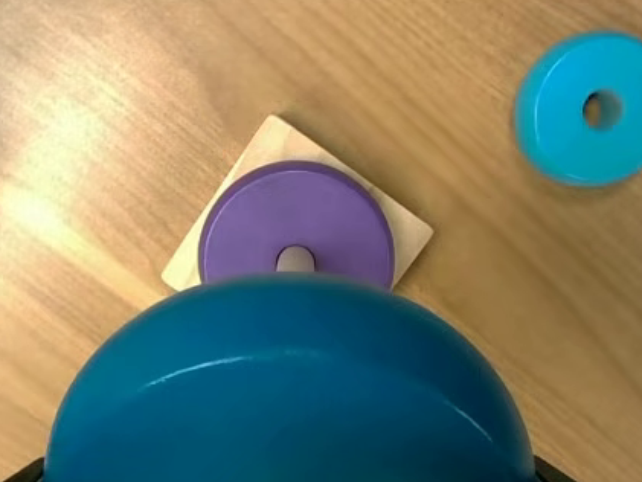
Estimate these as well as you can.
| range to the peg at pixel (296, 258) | 8.5 in |
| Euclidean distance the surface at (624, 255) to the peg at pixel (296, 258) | 6.3 in |
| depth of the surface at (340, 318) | 2.9 in |
